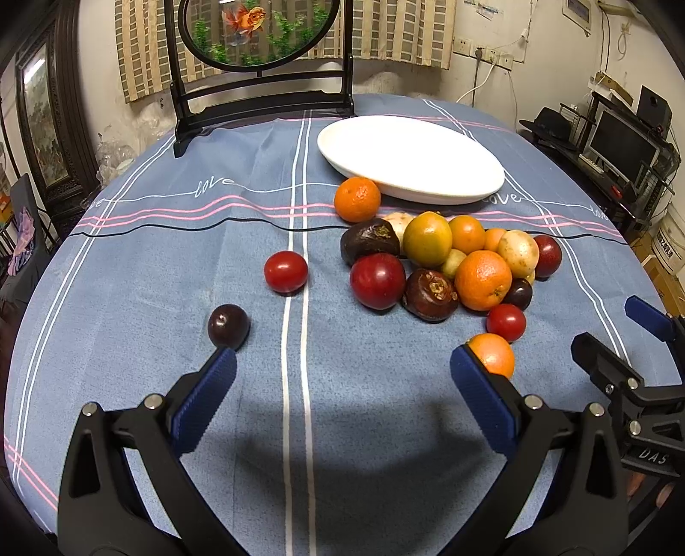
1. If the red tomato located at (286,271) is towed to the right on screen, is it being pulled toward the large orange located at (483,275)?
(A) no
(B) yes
B
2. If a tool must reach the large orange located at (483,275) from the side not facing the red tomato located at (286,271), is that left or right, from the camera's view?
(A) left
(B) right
B
